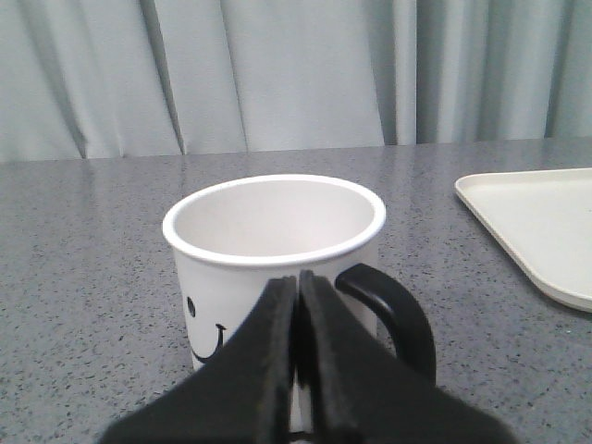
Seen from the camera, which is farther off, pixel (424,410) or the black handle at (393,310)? the black handle at (393,310)
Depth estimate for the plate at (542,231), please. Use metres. 0.348 m
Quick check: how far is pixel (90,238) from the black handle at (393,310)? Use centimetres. 31.8 cm
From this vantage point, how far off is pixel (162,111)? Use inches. 23.9 in
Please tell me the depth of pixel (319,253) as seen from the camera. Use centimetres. 16.1 cm
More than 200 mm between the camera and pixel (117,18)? yes
